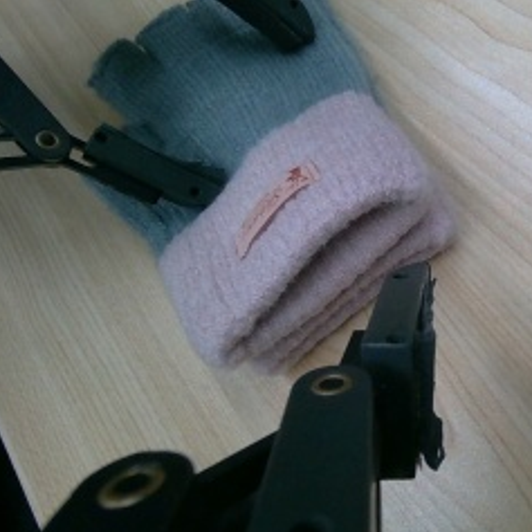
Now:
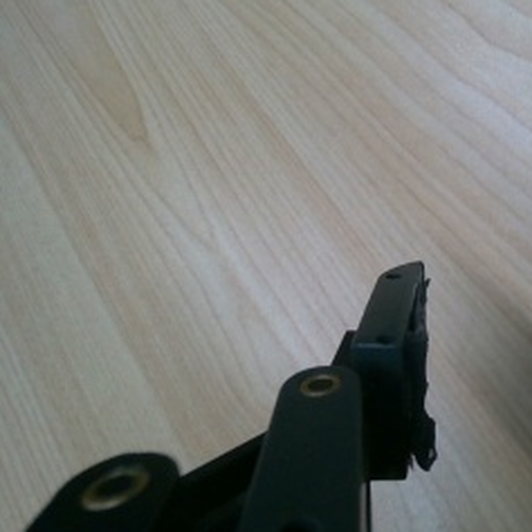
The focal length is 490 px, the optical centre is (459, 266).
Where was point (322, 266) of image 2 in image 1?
hidden
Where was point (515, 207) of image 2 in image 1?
[523, 169]
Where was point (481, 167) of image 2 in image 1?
[493, 138]
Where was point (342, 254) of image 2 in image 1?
hidden
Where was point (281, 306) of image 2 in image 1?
hidden
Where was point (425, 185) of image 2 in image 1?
[446, 155]
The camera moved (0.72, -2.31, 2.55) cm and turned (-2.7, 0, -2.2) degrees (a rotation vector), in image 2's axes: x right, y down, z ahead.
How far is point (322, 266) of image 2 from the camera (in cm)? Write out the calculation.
In image 1: hidden, so can't triangulate
Depth ≈ 14.2 cm
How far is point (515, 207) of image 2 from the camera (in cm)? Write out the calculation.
In image 1: (523, 169)
Lens distortion: small
With the camera's turn undone = (523, 169) rotated by (2.7, 0, 2.2) degrees = (528, 147)
Shift in y = 147 - 207 = -60 px
Pixels from centre = 147 - 266 = -119 px
Depth = (focal length × move down - pixels from centre × move ahead) / shift = (490 × (-2.31) - (-119) × 2.55) / (-60) = (-1131.9 - (-303.45)) / (-60) = -828.45 / (-60) = 13.8 cm
